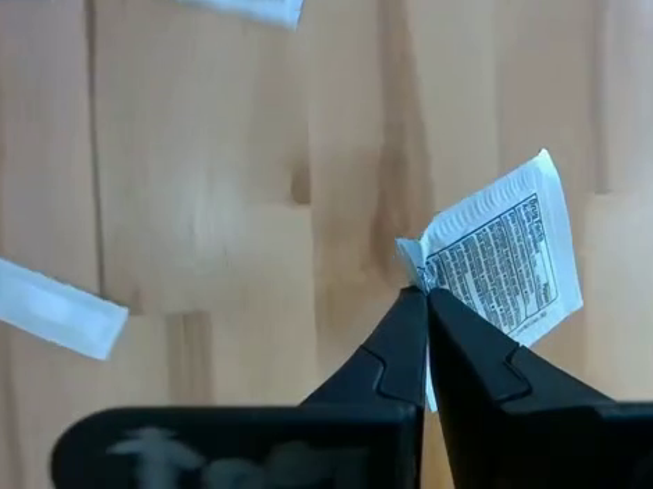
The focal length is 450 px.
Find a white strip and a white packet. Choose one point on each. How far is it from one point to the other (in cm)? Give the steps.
White strip: pixel (10, 293), depth ≈ 17.8 cm
White packet: pixel (492, 253), depth ≈ 11.6 cm
Difference across the image ≈ 17.8 cm
Depth difference = 17.8 - 11.6 = 6.2 cm
Straight-line distance = √(difference across the image² + depth difference²) = √(17.8² + 6.2²) = 18.8 cm
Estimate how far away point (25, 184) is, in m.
0.178
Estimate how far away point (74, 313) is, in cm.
18.2
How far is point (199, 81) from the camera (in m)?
0.189
